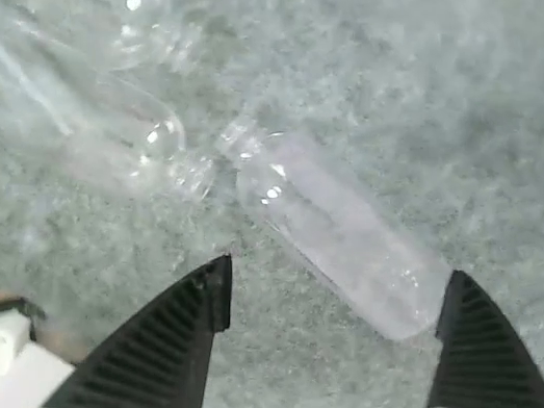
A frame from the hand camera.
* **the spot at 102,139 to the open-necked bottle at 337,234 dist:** 113 mm.
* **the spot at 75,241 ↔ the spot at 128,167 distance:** 47 mm.
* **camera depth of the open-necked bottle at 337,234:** 217 mm.
